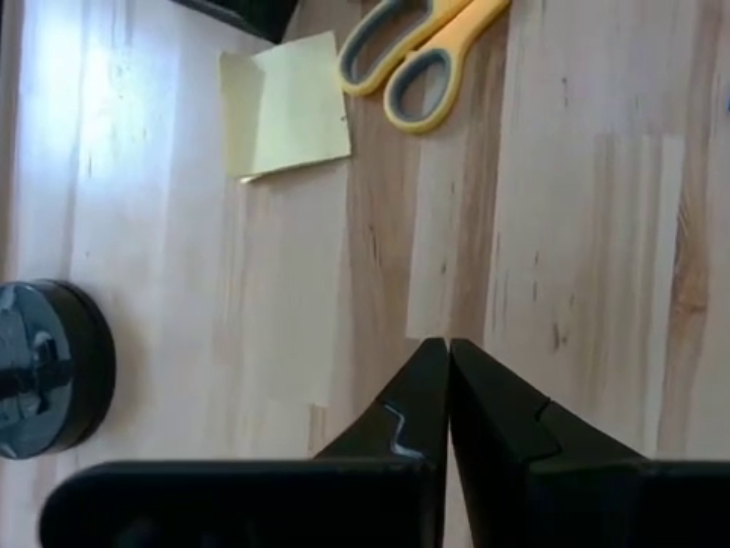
**Say how far the spot at (198, 430) is from the spot at (233, 320). Report lengths in centimeters. A rough figure will do.**
8

**From the camera, how far is the spot at (301, 189), in centimeters? A rough figure will do.**
30

**the camera and the spot at (473, 486) less than 5 cm apart?**
no

**In terms of depth, which comes first from the camera: the spot at (460, 356) or the spot at (676, 390)?**
spot at (460, 356)

**the spot at (198, 430) further than 19 cm from cam**
yes

**What's the camera depth reading for the spot at (233, 320), in centimeters? A rough figure will do.**
32

**How long would a straight line from the spot at (460, 356) to the spot at (210, 174) be, in centimeters? A rough figure will do.**
28

**Let me check the distance from the spot at (473, 486) to the spot at (676, 390). Report lengths in centimeters. A rough figure will do.**
19

